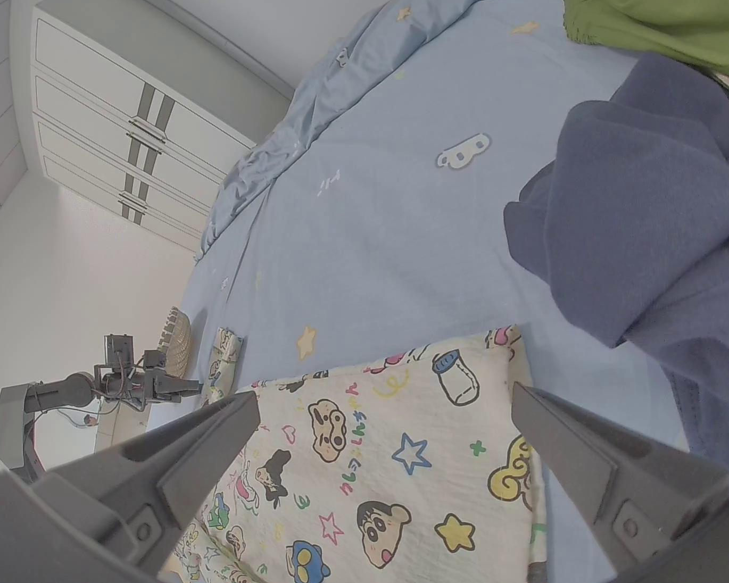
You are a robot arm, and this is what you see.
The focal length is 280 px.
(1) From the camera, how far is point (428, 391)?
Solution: 15.9 cm
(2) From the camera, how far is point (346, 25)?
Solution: 102.2 cm
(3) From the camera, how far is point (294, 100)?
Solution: 68.4 cm
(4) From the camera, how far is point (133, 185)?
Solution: 148.7 cm
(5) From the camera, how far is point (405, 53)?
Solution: 38.4 cm
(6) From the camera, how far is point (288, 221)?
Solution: 45.9 cm
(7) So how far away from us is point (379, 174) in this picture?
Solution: 29.7 cm
